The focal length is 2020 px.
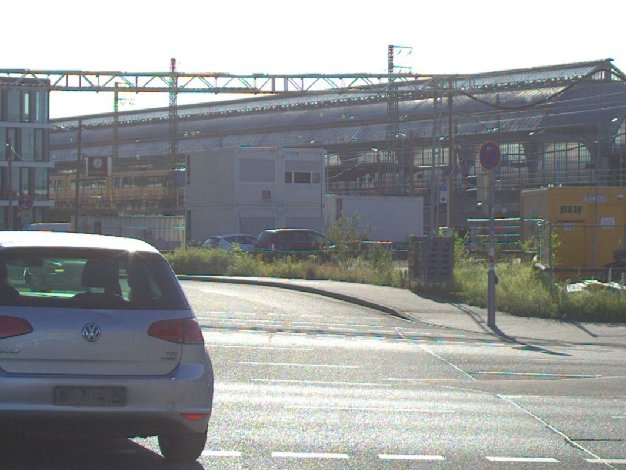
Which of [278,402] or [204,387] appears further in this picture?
[278,402]

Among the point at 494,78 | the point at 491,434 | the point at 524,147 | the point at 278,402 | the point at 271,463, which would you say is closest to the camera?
the point at 271,463

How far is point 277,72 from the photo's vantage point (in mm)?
51329

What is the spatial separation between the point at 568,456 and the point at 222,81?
125ft

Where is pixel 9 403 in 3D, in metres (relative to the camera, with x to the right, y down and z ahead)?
(-1.73, 0.95, 11.53)

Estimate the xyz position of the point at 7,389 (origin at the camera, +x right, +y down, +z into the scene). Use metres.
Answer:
(-1.74, 0.87, 11.59)

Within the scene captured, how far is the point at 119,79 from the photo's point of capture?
50.9 m

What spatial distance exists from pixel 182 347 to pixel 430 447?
3155 millimetres

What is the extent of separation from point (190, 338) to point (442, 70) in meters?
40.4

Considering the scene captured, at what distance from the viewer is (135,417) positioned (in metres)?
11.7

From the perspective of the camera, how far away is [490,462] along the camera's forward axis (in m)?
13.4

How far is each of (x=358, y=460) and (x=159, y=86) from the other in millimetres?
38175

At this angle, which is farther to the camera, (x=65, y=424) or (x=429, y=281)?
(x=429, y=281)

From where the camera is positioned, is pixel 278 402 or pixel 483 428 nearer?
pixel 483 428

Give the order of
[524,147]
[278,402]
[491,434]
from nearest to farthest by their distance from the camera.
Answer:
[491,434], [278,402], [524,147]

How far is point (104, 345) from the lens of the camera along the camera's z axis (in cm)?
1168

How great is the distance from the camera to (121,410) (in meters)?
11.8

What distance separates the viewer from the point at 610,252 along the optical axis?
59172 millimetres

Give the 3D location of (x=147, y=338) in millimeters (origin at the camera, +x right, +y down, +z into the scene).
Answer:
(-959, 602, 11777)

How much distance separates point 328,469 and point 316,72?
39.2 m

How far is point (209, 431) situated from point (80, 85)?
3939cm

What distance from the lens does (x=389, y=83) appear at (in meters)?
52.0

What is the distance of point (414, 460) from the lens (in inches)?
529
